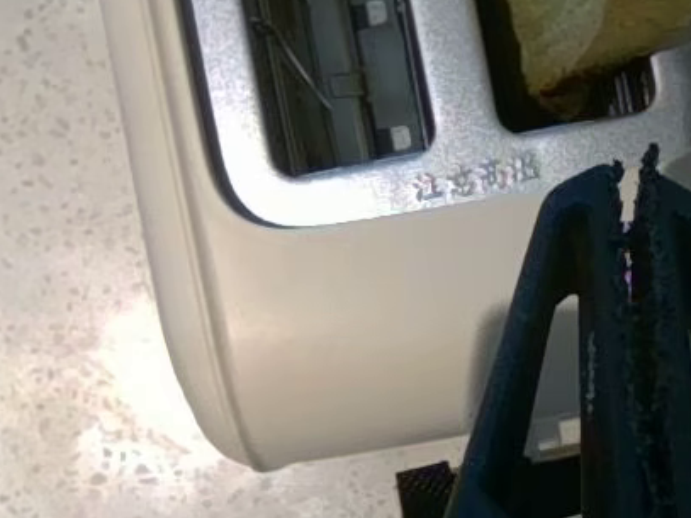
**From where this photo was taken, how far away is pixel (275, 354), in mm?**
201 mm

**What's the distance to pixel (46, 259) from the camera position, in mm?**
374 mm

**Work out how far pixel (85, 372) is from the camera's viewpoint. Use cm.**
37.3 cm

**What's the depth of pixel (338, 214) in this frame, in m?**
0.202 m

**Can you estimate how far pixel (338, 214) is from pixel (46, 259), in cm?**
19.6 cm

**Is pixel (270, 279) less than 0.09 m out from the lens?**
no

